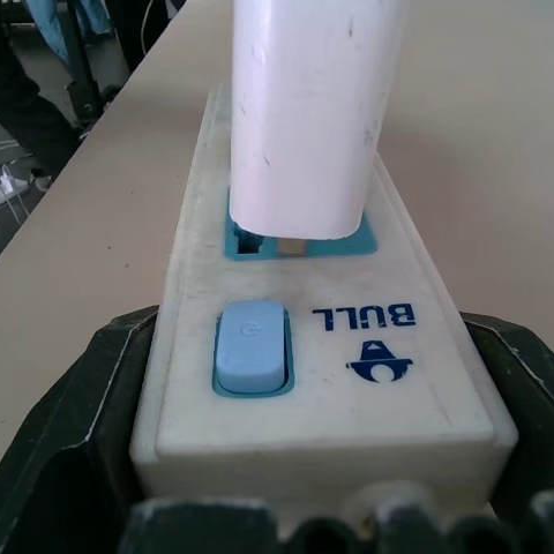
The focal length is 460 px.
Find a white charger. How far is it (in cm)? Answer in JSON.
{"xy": [308, 109], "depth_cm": 6.5}
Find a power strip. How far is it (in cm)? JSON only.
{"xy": [317, 380], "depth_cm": 7.0}
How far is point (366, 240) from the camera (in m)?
0.095
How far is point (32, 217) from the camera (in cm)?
17.7
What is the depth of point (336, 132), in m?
0.067
